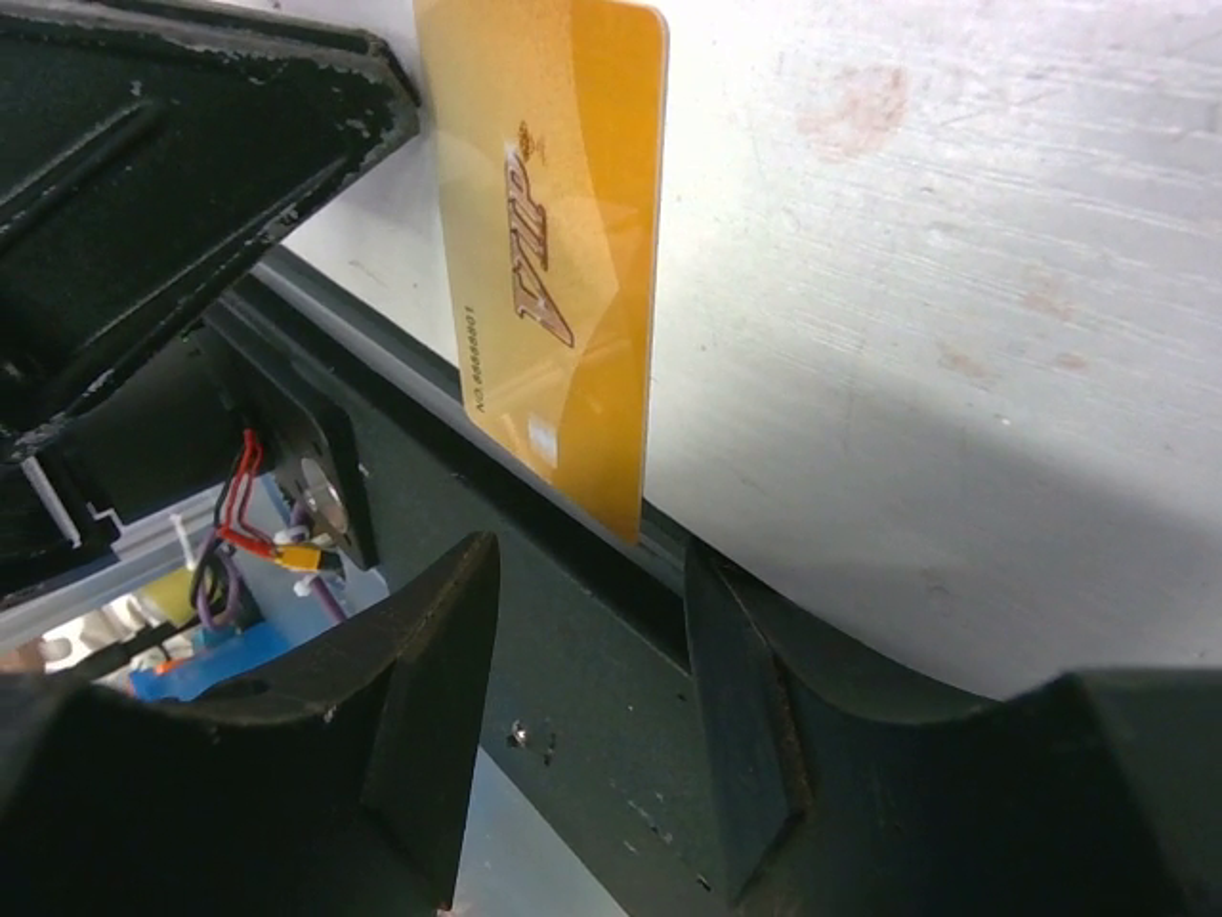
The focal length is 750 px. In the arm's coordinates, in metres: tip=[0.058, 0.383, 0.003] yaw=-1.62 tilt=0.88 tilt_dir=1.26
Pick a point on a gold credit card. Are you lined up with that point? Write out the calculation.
Gold credit card: pixel (545, 86)
Where the gripper would land, going straight down: (621, 533)
Error right in the image ≈ -0.008 m
Error up in the image ≈ 0.084 m
Image right, in the arm's axes = (cos(yaw), sin(yaw)) = (cos(-1.62), sin(-1.62)) = (-0.049, -0.999)
Image up, in the arm's axes = (-sin(yaw), cos(yaw)) = (0.999, -0.049)
Move = error right · image right + error up · image up = -0.008 · (-0.049, -0.999) + 0.084 · (0.999, -0.049) = (0.084, 0.004) m
Goal = tip + move = (0.058, 0.383) + (0.084, 0.004) = (0.142, 0.387) m
Distance to move = √(0.084² + 0.004²) = 0.084 m
Lined up (within 0.02 m)? 0.084 ≥ 0.02, so no
